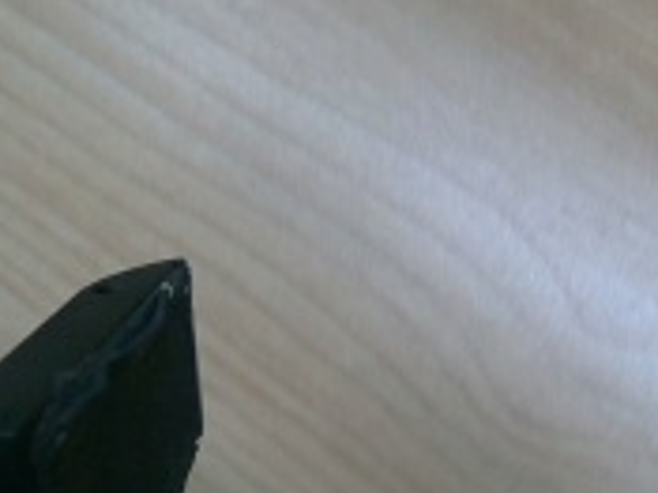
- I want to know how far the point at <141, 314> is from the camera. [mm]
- 87mm.
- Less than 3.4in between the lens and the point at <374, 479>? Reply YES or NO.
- NO.
